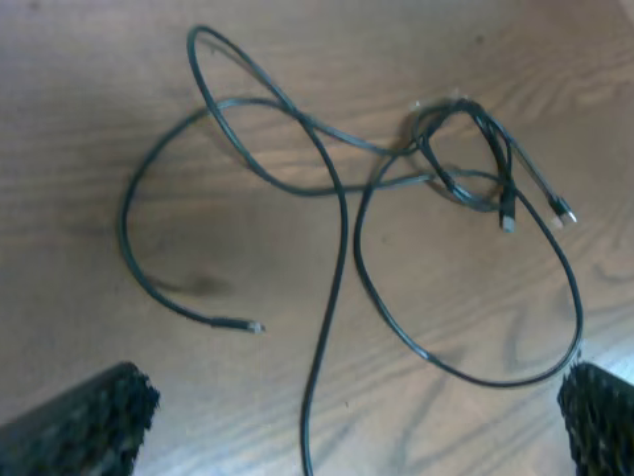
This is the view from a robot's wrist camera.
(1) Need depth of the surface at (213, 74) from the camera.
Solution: About 35.1 cm
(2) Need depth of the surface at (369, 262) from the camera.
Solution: About 34.6 cm
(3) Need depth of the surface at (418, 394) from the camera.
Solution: About 32.3 cm
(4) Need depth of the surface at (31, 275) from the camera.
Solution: About 26.6 cm
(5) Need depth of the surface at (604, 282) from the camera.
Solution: About 43.6 cm
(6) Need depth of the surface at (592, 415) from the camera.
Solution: About 7.9 cm
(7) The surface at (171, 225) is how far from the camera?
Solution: About 30.3 cm
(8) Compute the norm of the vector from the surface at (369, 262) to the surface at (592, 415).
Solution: About 26.7 cm
